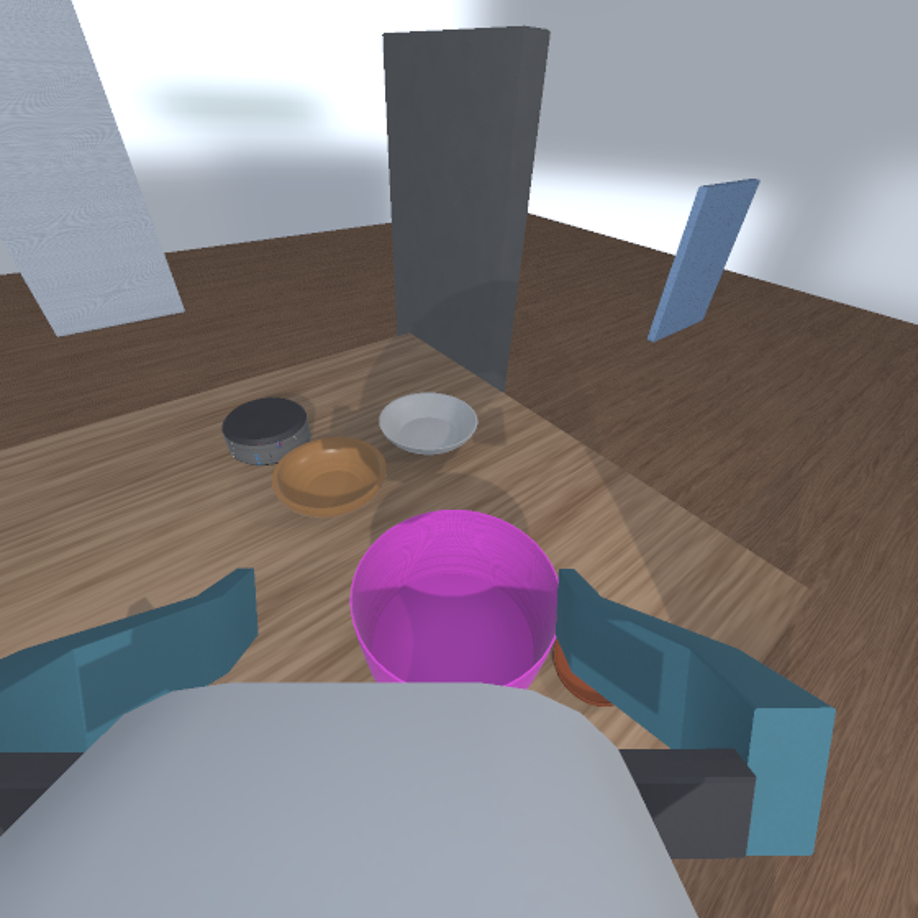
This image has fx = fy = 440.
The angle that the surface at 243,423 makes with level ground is 0°.
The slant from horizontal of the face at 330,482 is 0°.
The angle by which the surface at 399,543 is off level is 86°.
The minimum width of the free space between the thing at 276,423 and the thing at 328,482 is 1.7 cm.
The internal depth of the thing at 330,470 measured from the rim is 2.4 cm.
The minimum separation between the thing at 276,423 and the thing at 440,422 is 7.8 cm.
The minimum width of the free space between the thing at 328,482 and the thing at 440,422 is 1.9 cm.
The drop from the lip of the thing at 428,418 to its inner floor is 2.2 cm.
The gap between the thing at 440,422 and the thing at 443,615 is 12.7 cm.
